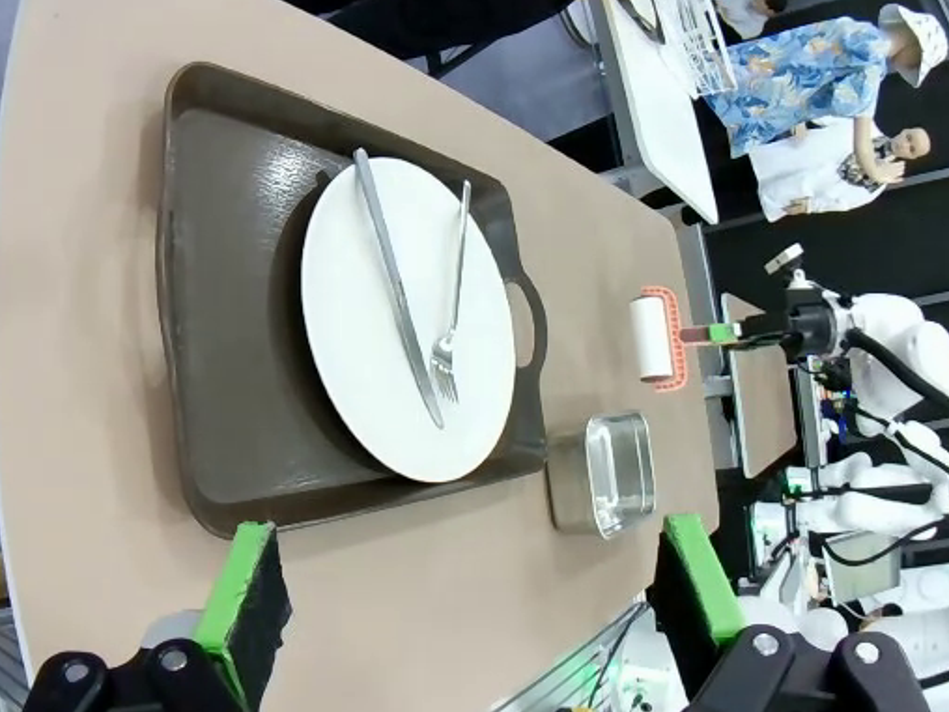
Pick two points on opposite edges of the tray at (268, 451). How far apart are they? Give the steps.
Actual size ≈ 28.1 cm
Edge pixels: (325, 109), (377, 507)
Size in pixels = √((377 − 325)² + (507 − 109)²) = 401 px
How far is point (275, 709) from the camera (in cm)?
36.8
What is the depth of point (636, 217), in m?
1.058
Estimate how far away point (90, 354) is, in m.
0.320
